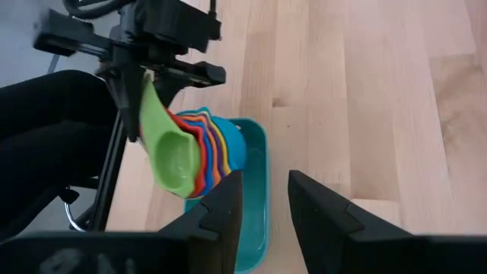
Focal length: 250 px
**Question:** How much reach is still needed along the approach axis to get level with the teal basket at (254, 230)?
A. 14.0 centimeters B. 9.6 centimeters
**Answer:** A

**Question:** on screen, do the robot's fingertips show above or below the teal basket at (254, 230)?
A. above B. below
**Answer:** A

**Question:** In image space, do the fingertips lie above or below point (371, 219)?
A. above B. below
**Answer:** A

